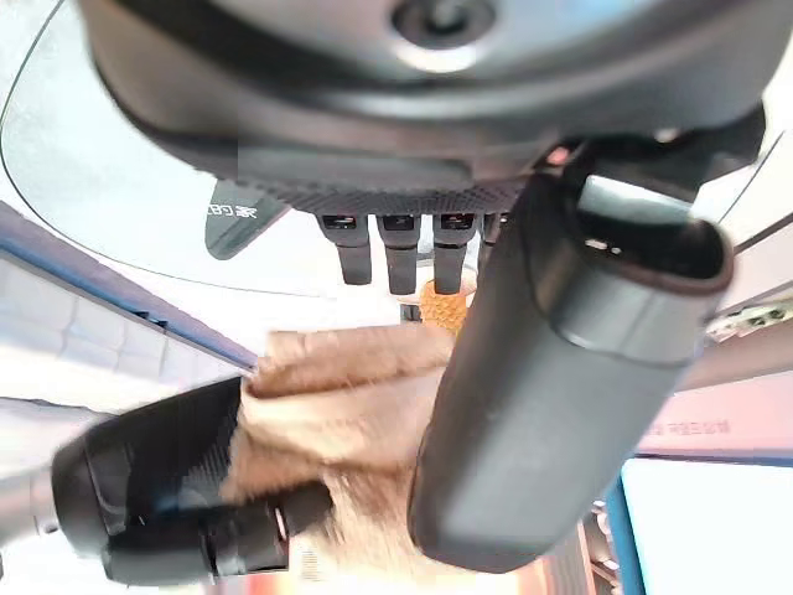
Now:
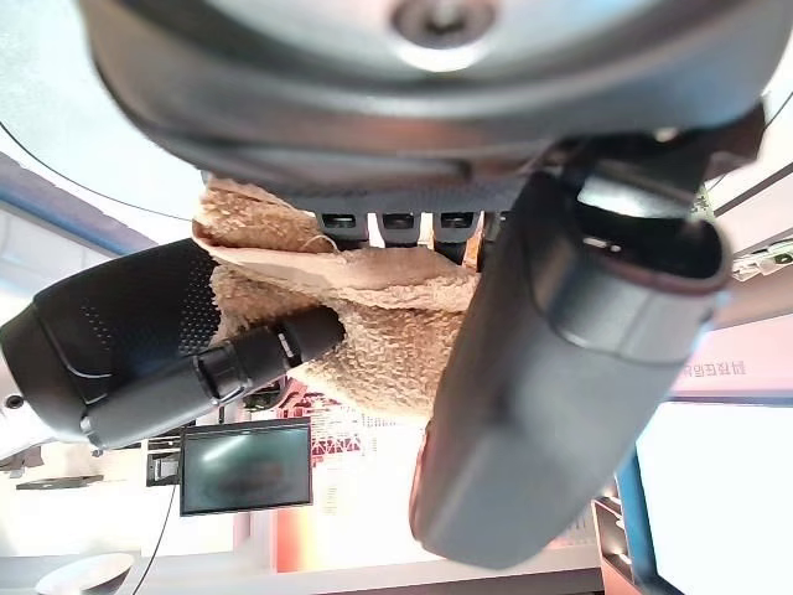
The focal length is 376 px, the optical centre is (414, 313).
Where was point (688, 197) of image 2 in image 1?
on the gripper
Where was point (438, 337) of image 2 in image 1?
hidden
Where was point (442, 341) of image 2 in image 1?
hidden
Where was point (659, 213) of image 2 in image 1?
on the gripper
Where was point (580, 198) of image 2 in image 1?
on the gripper
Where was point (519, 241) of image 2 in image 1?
on the gripper
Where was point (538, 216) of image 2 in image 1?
on the gripper
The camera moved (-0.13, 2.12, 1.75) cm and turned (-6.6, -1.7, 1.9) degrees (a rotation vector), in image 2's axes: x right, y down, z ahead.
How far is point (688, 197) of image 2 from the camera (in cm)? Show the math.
Match in image 1: it moves with the camera, so can't triangulate
Estimated depth: about 5.5 cm
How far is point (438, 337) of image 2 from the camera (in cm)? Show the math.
Match in image 1: hidden, so can't triangulate
Estimated depth: about 16.9 cm
